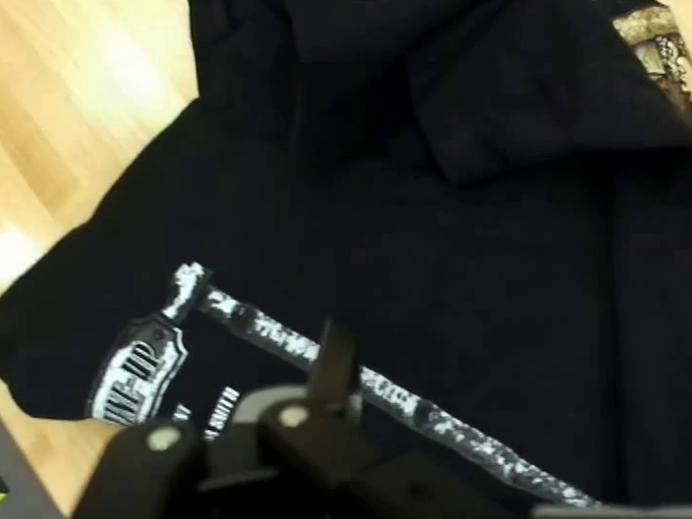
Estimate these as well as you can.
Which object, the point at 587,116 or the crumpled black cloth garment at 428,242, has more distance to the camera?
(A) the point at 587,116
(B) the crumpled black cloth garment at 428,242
B
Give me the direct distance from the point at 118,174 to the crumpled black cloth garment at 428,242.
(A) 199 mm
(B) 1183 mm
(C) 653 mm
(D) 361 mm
A
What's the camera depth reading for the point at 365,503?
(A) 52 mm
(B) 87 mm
B
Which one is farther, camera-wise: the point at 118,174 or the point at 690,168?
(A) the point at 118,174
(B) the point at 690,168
A
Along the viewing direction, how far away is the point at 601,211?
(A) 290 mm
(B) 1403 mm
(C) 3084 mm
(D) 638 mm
A
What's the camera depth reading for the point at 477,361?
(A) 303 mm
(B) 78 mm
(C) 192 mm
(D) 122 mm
A
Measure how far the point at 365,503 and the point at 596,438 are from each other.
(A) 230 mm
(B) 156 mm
A
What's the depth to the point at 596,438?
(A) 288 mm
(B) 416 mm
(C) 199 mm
A
